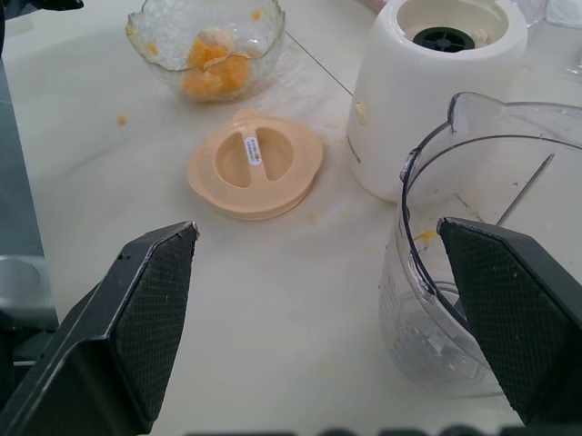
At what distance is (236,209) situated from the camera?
335 mm

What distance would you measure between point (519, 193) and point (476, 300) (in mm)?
143

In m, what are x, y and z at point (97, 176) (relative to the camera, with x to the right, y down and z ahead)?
(-0.212, -0.046, 0.400)

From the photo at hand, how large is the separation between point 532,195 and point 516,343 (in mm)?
158

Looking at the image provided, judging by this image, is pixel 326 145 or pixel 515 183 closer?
pixel 515 183

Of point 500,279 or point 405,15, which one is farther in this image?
point 405,15

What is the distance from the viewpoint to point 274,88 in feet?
1.498

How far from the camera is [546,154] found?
17.5cm

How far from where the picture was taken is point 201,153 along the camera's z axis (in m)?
0.372

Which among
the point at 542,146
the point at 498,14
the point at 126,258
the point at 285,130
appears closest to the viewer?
the point at 126,258

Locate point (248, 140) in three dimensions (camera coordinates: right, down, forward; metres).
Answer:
(-0.038, -0.077, 0.356)

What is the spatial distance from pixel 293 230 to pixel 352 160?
8.9 centimetres

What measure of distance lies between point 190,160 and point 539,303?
1.146 ft

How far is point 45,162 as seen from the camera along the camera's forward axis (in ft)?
1.375

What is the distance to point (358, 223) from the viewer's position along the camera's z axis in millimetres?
347

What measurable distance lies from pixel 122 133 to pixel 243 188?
0.638 feet

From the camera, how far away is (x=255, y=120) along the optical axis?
37.5 cm

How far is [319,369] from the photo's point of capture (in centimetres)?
27.5

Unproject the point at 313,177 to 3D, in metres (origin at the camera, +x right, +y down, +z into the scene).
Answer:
(0.026, -0.039, 0.350)

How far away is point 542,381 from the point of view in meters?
0.063

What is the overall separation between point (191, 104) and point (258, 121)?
127mm

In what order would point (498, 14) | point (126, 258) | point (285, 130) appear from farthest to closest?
point (285, 130)
point (498, 14)
point (126, 258)

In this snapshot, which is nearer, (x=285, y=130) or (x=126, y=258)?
(x=126, y=258)
